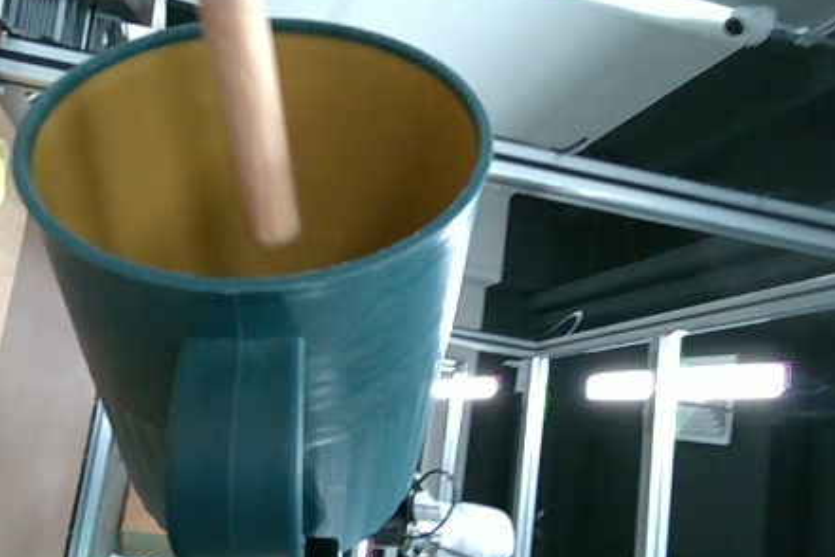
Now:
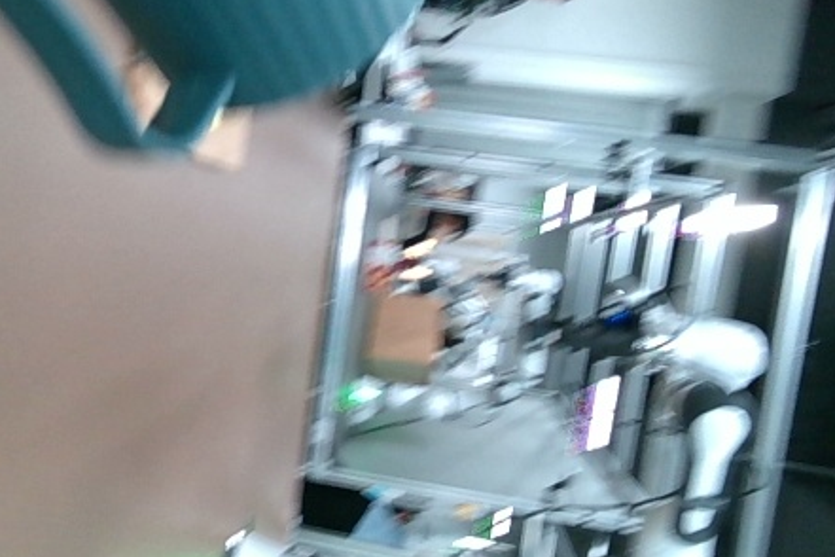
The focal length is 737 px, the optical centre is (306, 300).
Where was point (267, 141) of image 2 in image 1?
[28, 313]
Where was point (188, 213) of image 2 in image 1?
out of view
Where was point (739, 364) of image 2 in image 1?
[493, 550]
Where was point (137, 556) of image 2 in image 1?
out of view
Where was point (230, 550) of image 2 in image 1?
out of view
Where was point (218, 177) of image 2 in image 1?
out of view
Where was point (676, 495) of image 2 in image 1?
out of view
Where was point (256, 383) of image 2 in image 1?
out of view
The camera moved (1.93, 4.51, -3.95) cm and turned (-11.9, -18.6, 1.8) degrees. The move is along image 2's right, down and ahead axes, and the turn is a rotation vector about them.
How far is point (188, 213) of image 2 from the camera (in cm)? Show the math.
Match in image 1: out of view, so can't triangulate
Depth ≈ 86.7 cm
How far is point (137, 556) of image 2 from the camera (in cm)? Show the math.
Match in image 1: out of view, so can't triangulate
Depth ≈ 85.8 cm
